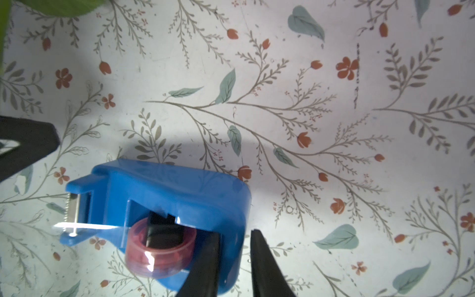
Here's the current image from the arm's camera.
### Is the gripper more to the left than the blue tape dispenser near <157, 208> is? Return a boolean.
false

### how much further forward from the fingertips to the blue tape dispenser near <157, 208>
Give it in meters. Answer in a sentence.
The approach depth from the fingertips to the blue tape dispenser near <157, 208> is about 0.010 meters.

